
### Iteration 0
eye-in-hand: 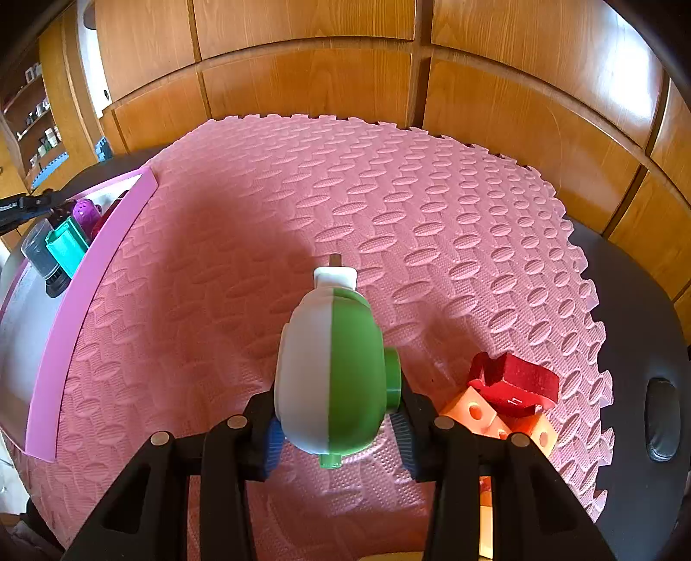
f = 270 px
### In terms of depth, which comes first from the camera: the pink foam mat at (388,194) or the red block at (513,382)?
red block

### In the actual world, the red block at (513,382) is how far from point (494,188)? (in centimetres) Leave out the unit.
22.9

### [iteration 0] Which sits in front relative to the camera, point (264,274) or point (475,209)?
point (264,274)


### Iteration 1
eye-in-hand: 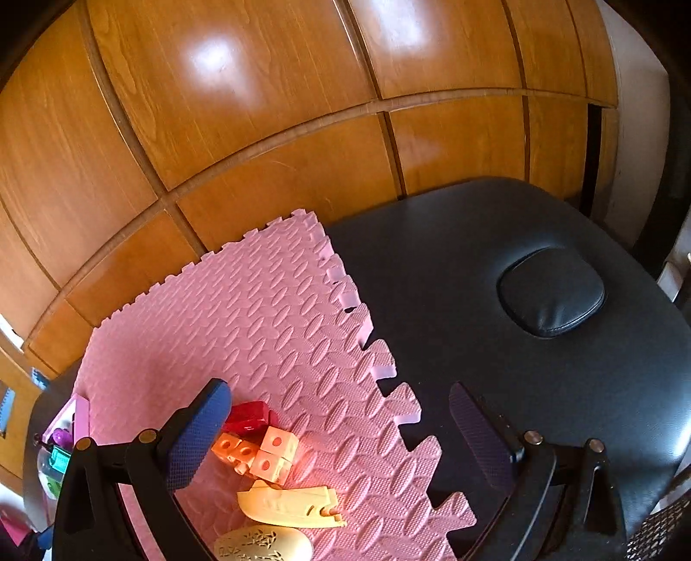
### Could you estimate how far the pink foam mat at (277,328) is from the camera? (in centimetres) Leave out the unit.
26.9

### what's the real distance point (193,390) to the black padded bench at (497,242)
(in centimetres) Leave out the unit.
40.7

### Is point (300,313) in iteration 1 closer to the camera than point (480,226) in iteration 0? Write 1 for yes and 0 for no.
0

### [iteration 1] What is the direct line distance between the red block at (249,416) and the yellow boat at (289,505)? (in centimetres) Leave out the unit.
7.1

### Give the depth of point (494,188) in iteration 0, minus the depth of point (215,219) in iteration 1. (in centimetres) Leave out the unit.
-17.9

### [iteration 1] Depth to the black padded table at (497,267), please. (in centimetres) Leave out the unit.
27.6

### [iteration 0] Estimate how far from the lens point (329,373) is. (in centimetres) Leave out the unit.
7.8

